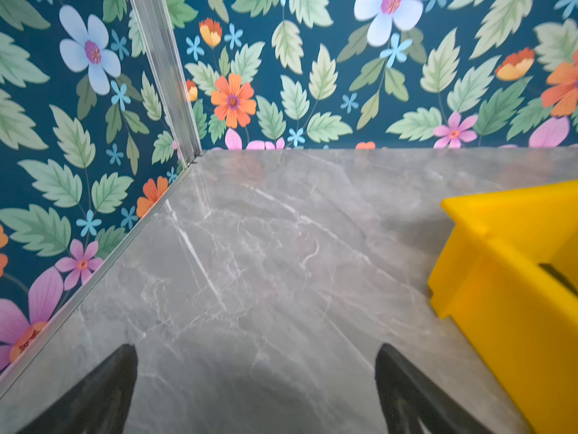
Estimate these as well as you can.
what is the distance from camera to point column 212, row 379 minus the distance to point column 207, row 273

Approx. -72 mm.

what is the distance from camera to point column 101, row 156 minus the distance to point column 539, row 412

Approx. 156 mm.

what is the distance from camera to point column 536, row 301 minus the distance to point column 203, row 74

Approx. -289 mm.

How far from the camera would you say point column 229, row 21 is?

Approx. 377 mm.

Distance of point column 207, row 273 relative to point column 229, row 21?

Approx. 369 mm.

